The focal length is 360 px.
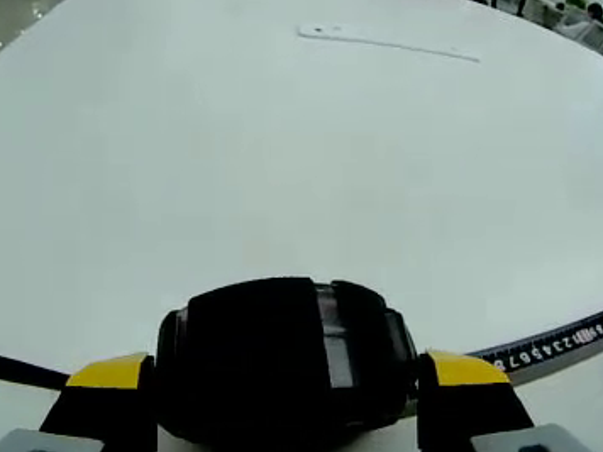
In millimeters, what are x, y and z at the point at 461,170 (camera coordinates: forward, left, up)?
(282, -137, 45)

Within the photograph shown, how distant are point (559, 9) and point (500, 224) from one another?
13.830 ft

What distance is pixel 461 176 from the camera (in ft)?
0.90

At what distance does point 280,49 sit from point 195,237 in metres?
0.28

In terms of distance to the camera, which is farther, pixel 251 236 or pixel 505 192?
pixel 505 192

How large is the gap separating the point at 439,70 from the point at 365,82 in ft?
0.47

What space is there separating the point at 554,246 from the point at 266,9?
512 mm

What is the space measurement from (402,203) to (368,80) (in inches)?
7.33

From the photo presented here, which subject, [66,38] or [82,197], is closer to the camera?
[82,197]

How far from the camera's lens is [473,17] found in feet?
2.37

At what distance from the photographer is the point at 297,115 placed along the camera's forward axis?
0.974 ft

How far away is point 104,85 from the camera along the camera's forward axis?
0.968ft

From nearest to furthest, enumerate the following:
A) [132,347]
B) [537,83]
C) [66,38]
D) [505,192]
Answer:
[132,347] < [505,192] < [66,38] < [537,83]

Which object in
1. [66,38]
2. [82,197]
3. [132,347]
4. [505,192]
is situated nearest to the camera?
[132,347]

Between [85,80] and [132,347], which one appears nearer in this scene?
[132,347]

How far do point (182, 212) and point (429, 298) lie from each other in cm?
15.7

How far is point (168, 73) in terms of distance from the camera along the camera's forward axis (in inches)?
12.61

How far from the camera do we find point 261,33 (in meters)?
0.42

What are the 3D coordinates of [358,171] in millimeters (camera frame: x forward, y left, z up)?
(260, -42, 40)

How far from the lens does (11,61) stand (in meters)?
0.31

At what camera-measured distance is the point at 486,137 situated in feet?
1.06

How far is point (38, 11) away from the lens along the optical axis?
217.3 centimetres

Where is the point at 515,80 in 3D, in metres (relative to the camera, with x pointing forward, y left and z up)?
(0.466, -0.347, 0.224)
